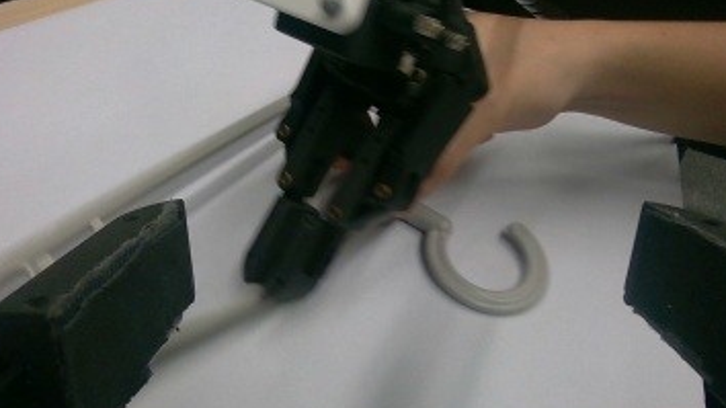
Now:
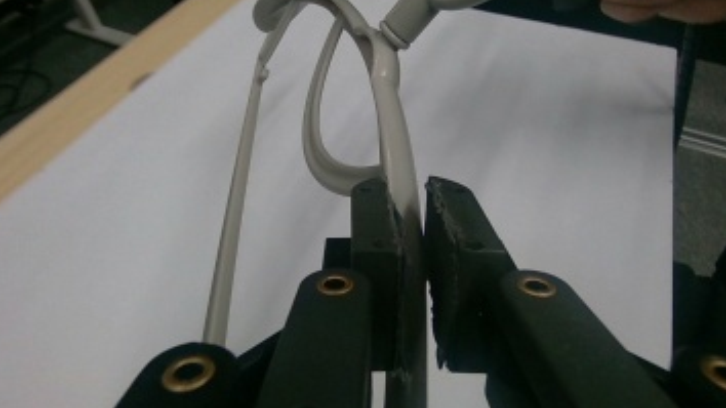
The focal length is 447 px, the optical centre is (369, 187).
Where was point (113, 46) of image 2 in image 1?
hidden
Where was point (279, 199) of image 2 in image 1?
[209, 132]
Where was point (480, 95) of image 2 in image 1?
hidden
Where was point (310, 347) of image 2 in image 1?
on the gripper
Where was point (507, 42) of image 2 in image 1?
hidden
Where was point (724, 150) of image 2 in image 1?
hidden
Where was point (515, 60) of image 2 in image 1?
hidden
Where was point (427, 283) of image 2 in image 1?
on the gripper
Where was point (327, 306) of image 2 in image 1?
on the gripper
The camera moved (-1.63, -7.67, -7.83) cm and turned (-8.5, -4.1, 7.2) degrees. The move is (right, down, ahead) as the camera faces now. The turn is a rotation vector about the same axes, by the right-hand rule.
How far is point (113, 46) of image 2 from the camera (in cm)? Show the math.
Same point in image 1: hidden, so can't triangulate
Depth ≈ 171.7 cm
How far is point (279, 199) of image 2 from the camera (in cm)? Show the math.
Same point in image 1: (209, 132)
Lens distortion: small
Corrected for the turn = (209, 132) rotated by (8.5, 4.1, -7.2) degrees = (231, 84)
Disparity in y = 84 - 199 = -115 px
Pixels from centre = 84 - 187 = -103 px
Depth = (focal length · move down - pixels from centre · move ahead) / disparity = (447 · (-7.67) - (-103) · (-7.83)) / (-115) = (-3428.49 - 806.49) / (-115) = -4234.98 / (-115) = 36.8 cm
